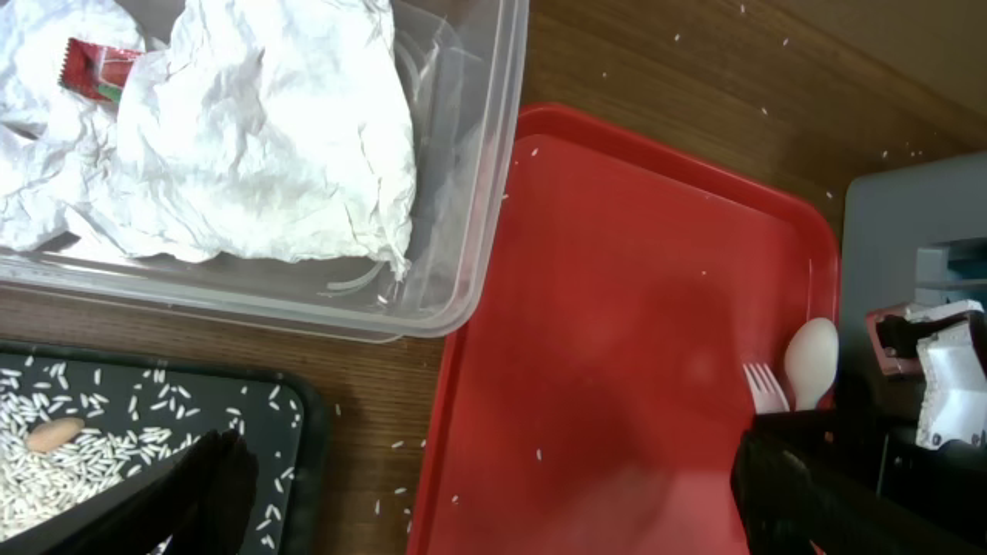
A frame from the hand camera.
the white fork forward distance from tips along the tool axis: 21.2 centimeters
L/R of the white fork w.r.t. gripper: right
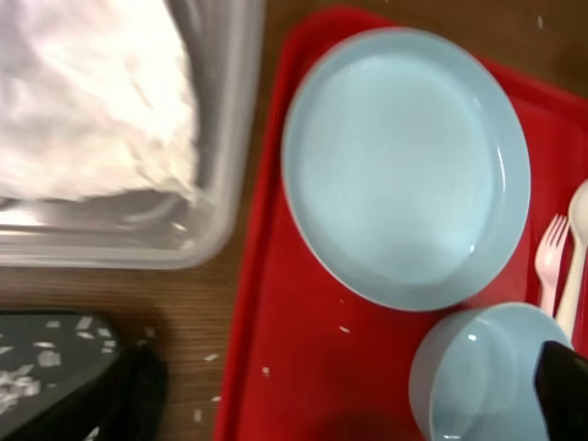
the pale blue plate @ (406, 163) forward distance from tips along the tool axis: 19.7 centimeters
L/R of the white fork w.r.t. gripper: right
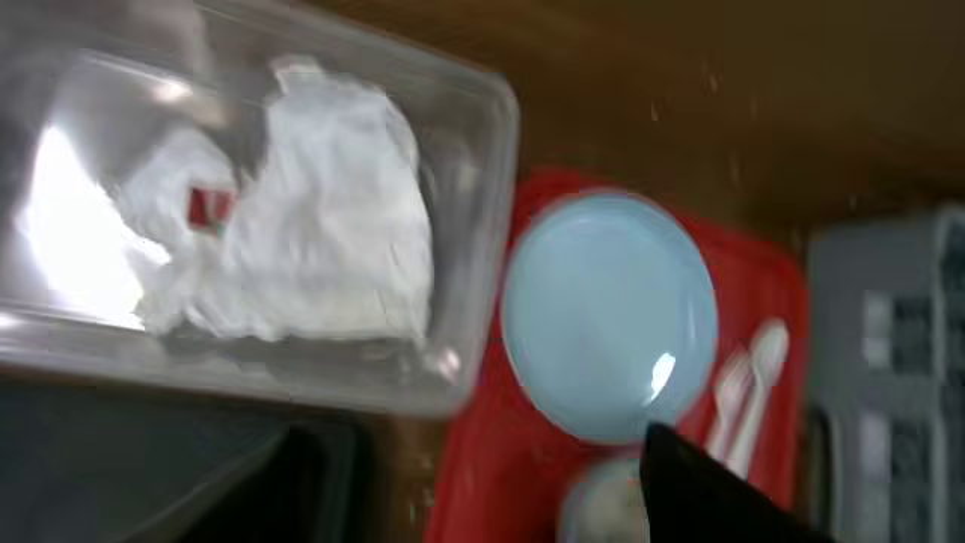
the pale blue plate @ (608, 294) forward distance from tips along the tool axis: 26.8 centimeters
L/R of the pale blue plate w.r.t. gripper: right
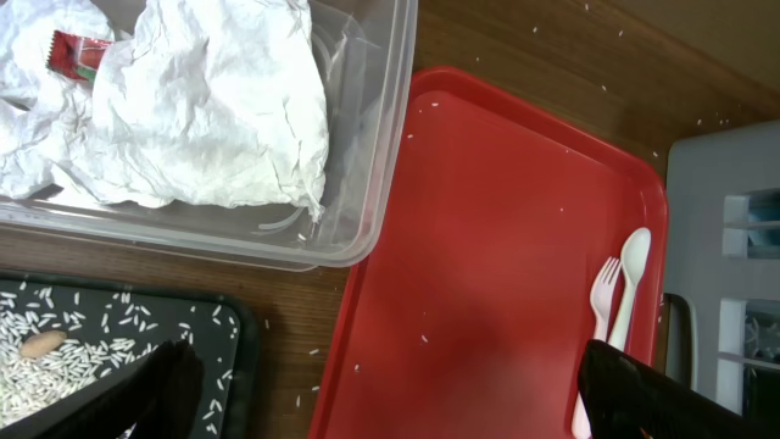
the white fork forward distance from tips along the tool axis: 21.9 centimeters
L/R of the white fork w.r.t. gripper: right
